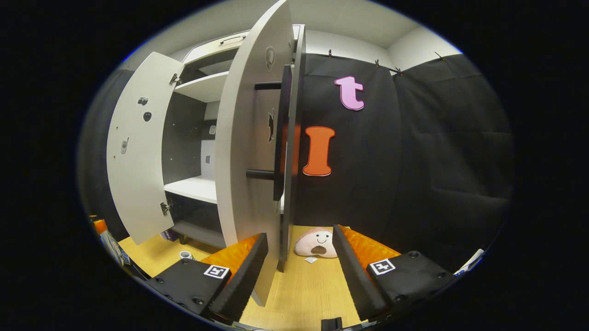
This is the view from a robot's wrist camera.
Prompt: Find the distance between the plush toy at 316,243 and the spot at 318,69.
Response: ~1113 millimetres.

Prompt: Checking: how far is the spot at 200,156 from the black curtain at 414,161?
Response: ~1282 millimetres.

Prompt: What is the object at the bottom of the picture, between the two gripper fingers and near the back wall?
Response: It is a soft, pale, rounded toy with a smiling face.

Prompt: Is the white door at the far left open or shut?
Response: Open

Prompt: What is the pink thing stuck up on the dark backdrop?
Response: It is a pink letter that looks like a lowercase t.

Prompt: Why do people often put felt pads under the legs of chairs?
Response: The pads help keep the chair legs from scratching the floor.

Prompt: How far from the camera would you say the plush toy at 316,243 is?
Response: ~526 millimetres.

